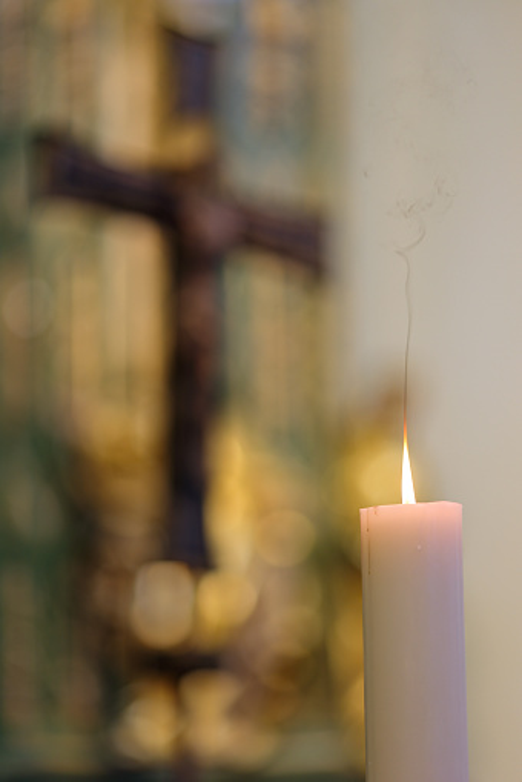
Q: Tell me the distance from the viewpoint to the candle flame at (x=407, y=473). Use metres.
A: 1.011
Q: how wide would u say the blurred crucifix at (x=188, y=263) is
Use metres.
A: 0.372
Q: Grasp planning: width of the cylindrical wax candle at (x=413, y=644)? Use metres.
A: 0.051
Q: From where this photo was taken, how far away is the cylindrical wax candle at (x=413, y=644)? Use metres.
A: 0.902
